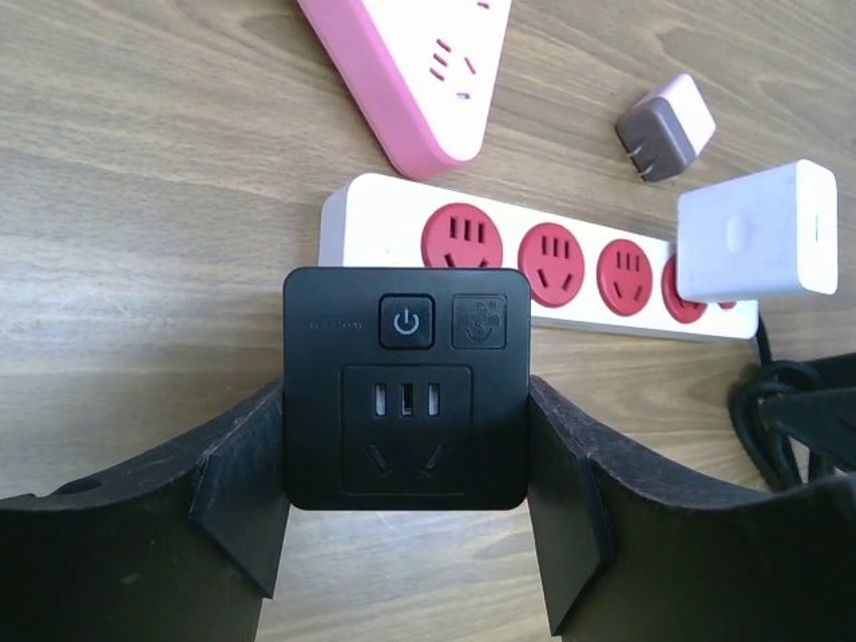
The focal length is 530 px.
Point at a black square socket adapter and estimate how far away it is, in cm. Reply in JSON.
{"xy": [408, 360], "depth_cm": 12.5}
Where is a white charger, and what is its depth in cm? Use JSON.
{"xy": [756, 233], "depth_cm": 22.6}
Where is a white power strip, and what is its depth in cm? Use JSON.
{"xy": [381, 221], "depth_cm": 18.7}
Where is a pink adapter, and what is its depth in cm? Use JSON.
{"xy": [417, 63], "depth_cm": 18.8}
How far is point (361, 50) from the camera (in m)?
0.187
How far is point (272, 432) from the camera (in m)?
0.119
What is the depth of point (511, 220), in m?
0.215
